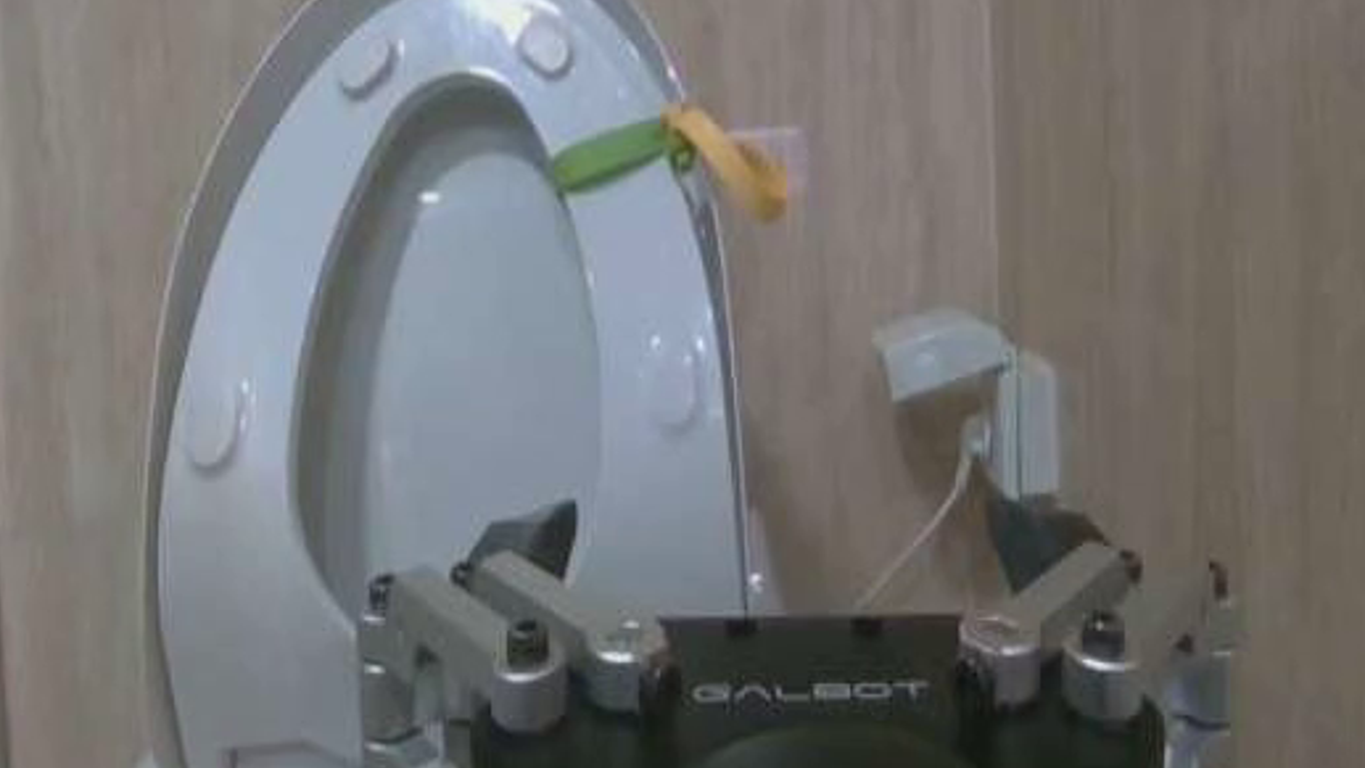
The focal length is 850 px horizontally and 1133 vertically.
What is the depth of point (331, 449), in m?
0.586
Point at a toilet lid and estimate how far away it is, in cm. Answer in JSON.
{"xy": [402, 328], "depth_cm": 62.3}
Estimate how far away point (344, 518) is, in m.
0.588
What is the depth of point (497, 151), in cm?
64.1
